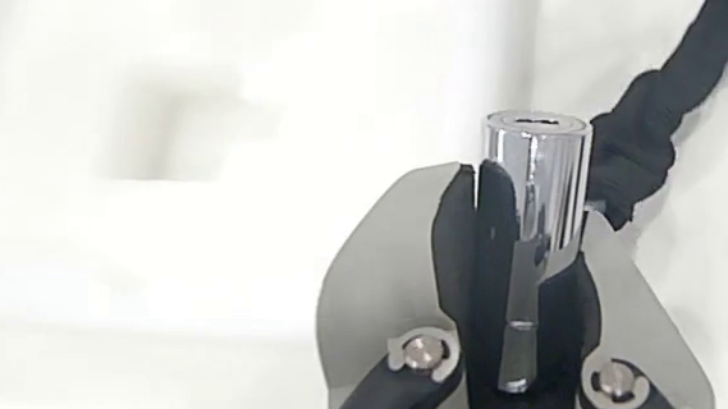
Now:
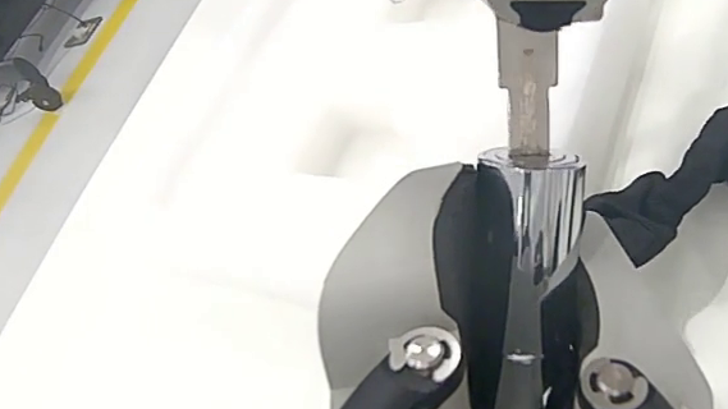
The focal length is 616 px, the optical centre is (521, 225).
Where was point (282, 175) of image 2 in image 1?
[82, 172]
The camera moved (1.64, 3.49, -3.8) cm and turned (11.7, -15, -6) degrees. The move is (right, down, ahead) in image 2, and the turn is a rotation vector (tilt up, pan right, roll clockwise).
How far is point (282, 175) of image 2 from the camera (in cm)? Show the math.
Match in image 1: (82, 172)
Lens distortion: too large to triangulate
Depth by eye ≈ 26.1 cm
